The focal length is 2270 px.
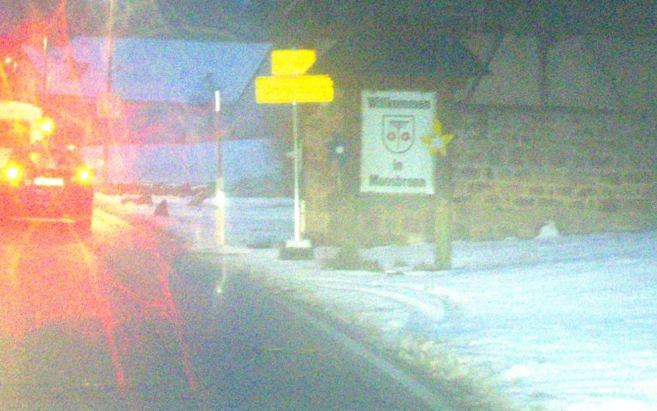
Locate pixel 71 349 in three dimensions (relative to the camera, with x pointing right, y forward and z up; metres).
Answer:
(-1.86, 16.50, -1.04)

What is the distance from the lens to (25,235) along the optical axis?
40.4 metres

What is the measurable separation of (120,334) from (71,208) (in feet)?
74.5

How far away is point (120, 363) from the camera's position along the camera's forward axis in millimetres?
15630

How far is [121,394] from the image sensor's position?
1357 centimetres

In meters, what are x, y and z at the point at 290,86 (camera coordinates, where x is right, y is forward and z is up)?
(-0.51, 30.93, 1.62)

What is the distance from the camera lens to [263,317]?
31007mm

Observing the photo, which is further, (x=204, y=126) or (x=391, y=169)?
(x=204, y=126)

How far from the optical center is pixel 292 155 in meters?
31.0

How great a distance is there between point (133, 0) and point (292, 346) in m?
5.15

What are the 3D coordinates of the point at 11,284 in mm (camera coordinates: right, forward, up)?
(-3344, 23984, -826)

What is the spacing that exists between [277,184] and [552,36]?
5.43 m

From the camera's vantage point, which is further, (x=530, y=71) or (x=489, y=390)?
(x=530, y=71)

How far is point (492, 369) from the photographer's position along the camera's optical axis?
14824 mm

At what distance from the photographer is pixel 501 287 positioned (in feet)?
74.8

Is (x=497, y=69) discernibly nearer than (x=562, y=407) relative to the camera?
No

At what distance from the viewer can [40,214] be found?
40536 mm

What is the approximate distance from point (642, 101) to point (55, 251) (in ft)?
39.7

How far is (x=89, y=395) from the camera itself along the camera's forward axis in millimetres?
13608

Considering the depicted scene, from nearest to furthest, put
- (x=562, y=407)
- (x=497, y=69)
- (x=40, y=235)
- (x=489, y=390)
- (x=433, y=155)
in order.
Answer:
(x=562, y=407), (x=489, y=390), (x=433, y=155), (x=497, y=69), (x=40, y=235)

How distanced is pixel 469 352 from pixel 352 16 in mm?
15212

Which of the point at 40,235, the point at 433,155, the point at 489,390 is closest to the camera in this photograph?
the point at 489,390

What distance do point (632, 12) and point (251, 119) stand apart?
6115 mm
